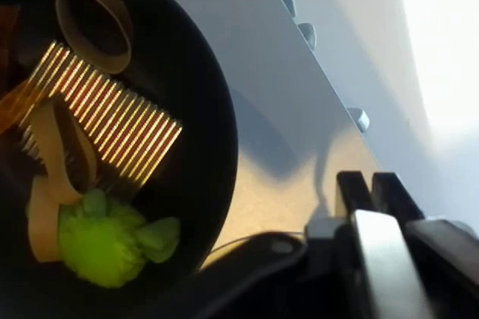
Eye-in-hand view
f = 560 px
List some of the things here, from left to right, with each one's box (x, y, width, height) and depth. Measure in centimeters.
1. metal spring: [22, 43, 160, 156]; 28.5 cm
2. tan rubber band: [27, 176, 34, 87]; 26.0 cm
3. tan rubber band: [28, 97, 69, 108]; 26.5 cm
4. green spiky toy: [58, 190, 122, 98]; 25.5 cm

